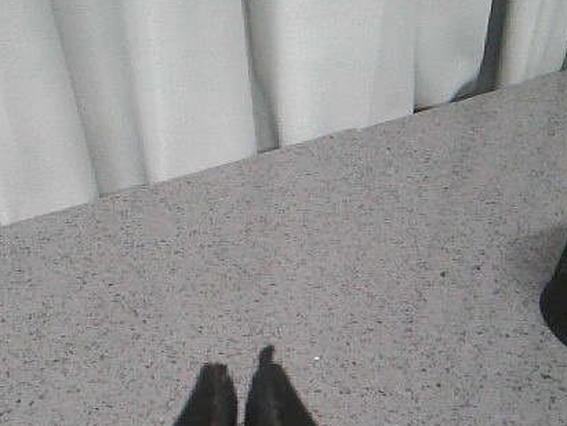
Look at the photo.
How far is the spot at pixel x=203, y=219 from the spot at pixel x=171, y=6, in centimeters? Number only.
14.3
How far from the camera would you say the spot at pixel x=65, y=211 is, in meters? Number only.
0.474
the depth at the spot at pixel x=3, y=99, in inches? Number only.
15.6
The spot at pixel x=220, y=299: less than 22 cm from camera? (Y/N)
N.
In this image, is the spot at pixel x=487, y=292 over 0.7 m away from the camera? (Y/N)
N.
